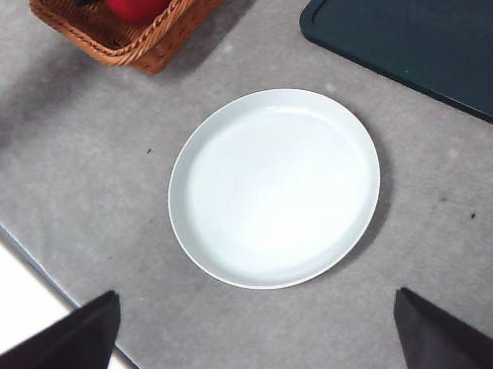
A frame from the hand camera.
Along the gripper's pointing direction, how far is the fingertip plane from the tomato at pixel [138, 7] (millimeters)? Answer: 408 millimeters
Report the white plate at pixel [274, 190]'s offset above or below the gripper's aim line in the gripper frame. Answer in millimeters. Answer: 65 millimeters down
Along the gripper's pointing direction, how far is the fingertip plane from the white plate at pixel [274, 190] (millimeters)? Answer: 264 millimeters
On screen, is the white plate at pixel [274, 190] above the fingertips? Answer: yes
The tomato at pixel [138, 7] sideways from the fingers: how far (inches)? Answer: 4.9 inches left
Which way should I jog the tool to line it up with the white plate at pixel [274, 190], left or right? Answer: right
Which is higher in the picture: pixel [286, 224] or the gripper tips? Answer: pixel [286, 224]
